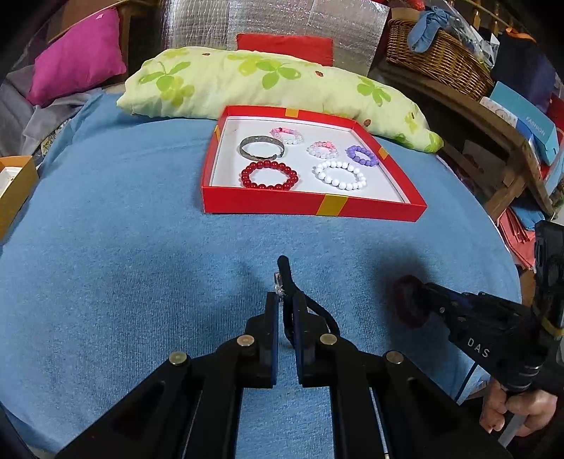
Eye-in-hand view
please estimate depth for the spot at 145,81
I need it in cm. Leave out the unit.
27.1
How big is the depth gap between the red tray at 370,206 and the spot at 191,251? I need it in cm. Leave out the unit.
4.5
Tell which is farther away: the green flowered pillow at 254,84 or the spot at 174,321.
green flowered pillow at 254,84
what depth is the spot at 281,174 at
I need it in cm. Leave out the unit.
25.0
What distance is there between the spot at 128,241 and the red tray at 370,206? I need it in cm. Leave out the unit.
24.6
